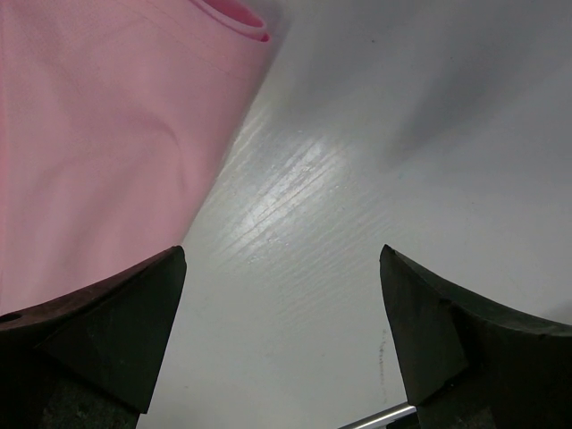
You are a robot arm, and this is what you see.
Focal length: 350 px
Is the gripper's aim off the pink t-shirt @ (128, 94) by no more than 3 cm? nope
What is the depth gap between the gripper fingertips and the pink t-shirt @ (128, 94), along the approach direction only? 6.9 cm
